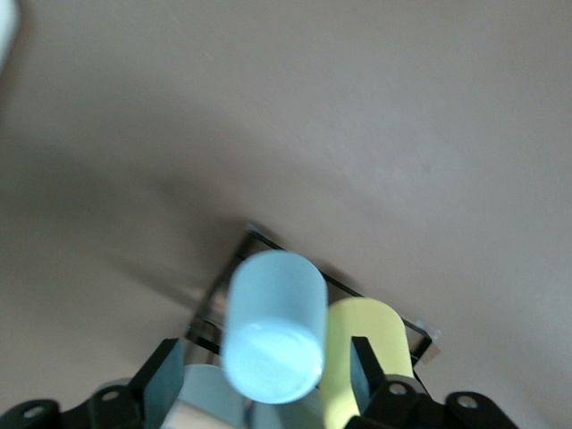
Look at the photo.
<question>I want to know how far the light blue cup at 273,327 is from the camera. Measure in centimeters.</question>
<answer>about 19.3 centimeters</answer>
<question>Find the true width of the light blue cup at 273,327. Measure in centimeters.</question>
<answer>about 6.2 centimeters</answer>
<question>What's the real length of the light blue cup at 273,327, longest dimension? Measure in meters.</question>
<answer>about 0.100 meters</answer>
